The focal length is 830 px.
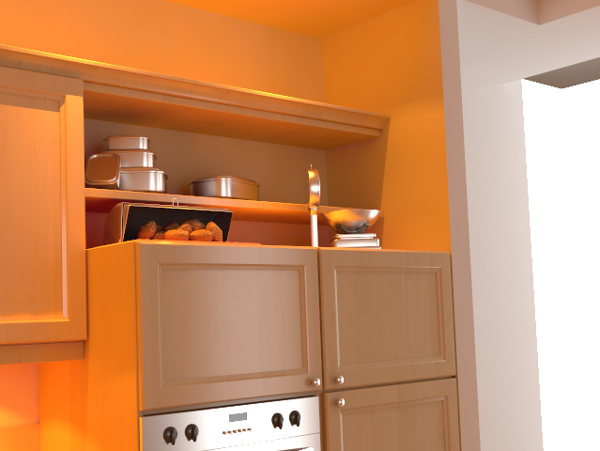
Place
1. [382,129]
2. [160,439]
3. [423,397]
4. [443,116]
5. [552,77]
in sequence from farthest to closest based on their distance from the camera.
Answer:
[552,77] → [382,129] → [443,116] → [423,397] → [160,439]

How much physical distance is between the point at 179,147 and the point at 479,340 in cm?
176

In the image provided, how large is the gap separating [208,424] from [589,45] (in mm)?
2438

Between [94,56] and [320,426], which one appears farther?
[94,56]

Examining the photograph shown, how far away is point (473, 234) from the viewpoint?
153 inches

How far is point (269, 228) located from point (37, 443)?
1128mm

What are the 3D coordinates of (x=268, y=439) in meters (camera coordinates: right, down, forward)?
(-0.09, 0.58, 2.24)

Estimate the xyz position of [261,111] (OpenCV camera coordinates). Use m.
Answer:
(-0.13, -0.37, 2.73)

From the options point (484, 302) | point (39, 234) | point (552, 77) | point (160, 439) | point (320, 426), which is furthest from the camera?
point (552, 77)

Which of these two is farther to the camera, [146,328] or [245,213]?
[245,213]

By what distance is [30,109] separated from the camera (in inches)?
85.9

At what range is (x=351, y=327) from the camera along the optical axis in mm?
2493

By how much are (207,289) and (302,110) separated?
0.89 metres

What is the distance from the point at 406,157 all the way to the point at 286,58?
0.63 metres

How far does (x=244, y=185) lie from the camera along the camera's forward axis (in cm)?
276

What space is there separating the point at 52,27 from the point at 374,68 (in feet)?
3.86

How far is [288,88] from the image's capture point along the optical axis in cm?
322

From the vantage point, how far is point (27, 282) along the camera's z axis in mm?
2126

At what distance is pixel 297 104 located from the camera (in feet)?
9.14

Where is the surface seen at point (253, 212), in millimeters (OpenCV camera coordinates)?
(-154, -42, 2778)

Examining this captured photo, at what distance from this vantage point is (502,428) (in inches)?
153

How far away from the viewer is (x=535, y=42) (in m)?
3.53
